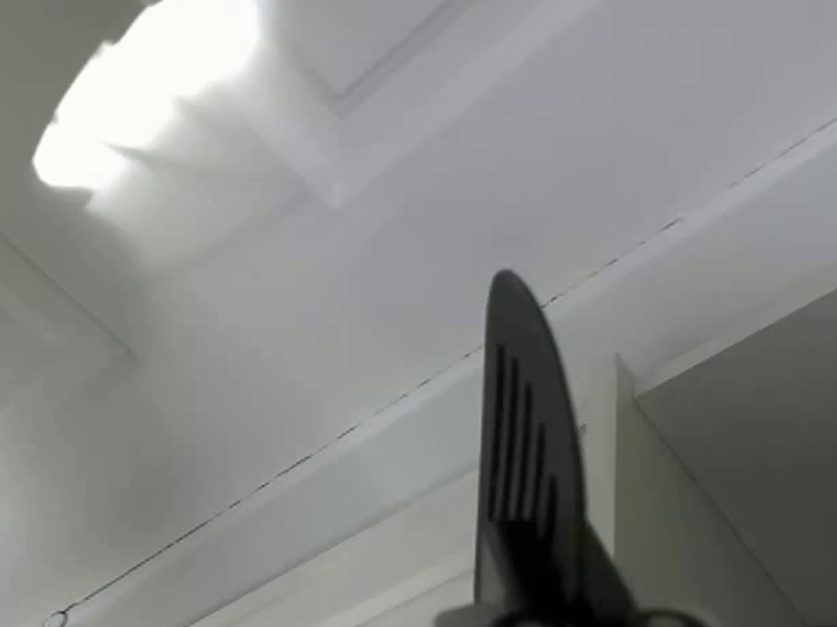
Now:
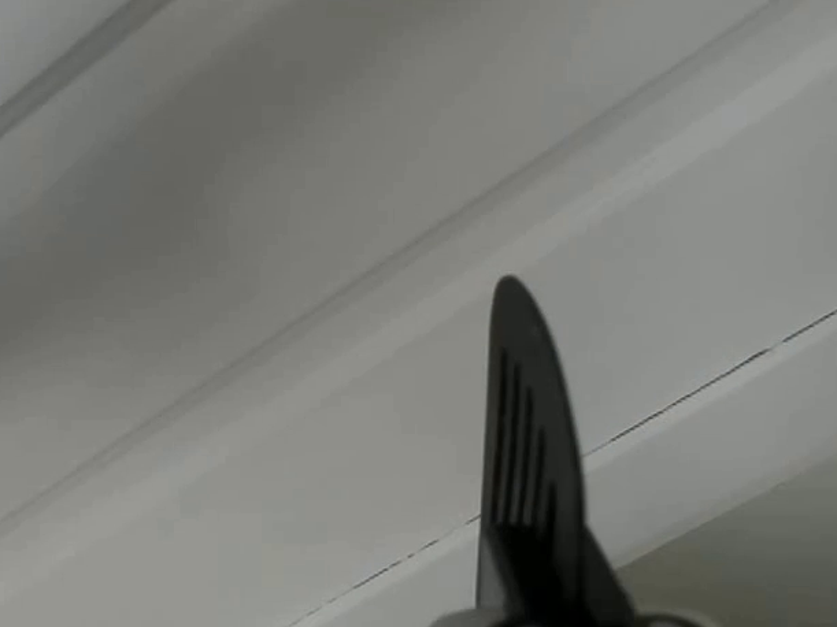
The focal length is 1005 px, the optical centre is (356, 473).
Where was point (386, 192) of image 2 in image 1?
out of view
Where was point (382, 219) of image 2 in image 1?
out of view
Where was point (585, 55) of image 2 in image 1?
out of view
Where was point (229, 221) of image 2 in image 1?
out of view
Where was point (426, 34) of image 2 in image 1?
out of view
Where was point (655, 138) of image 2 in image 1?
out of view
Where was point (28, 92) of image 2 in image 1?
out of view
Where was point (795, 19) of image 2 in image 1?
out of view
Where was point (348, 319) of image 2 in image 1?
out of view
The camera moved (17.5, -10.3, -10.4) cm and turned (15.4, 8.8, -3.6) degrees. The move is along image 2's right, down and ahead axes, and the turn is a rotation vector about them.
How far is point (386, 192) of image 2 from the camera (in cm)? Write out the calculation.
Same point in image 1: out of view, so can't triangulate
Estimated depth ≈ 53.5 cm
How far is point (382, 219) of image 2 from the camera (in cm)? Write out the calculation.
Same point in image 1: out of view, so can't triangulate
Estimated depth ≈ 54.1 cm
